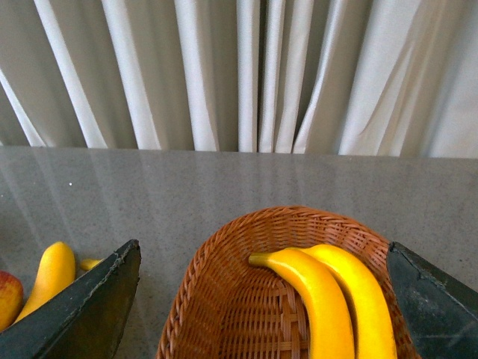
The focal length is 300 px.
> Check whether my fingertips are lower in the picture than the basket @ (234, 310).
No
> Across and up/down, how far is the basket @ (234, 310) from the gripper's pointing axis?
Left 0.5 in, down 8.4 in
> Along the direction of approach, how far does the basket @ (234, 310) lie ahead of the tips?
~5.4 in
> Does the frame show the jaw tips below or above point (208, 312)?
Above
